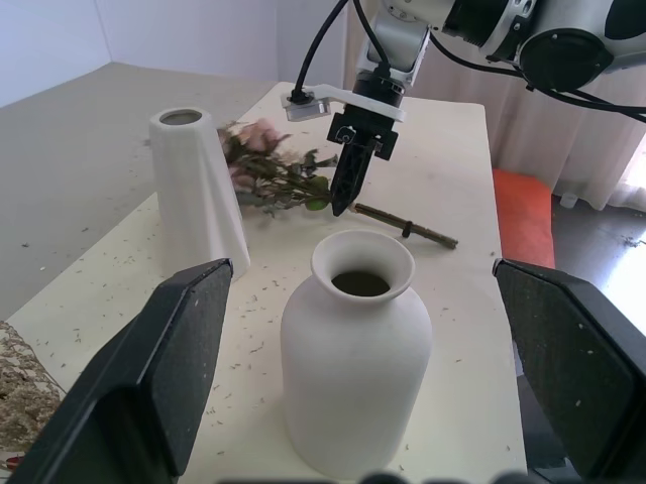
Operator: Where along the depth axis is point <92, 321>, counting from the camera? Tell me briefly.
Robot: Somewhere near 30.4 cm.
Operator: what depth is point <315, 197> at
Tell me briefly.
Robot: 41.6 cm, roughly.
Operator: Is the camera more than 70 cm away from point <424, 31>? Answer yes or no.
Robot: no
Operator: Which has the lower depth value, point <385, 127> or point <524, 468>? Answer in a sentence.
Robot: Pretty sure it's point <524, 468>.
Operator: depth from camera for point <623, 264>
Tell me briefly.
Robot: Somewhere near 144.1 cm.
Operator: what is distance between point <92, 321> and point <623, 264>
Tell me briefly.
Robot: roughly 171.4 cm
